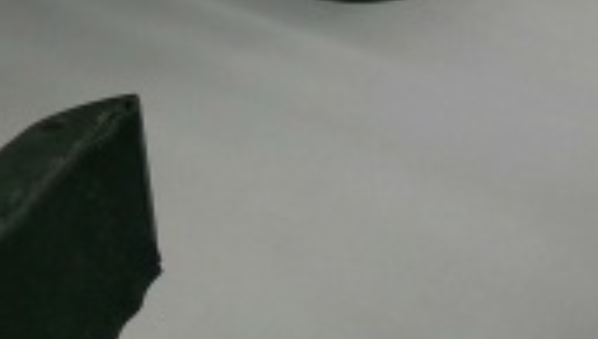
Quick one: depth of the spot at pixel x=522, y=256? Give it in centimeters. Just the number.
18.6

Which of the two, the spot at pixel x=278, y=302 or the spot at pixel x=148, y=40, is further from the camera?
spot at pixel x=148, y=40

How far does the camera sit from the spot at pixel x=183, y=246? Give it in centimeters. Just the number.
20.7

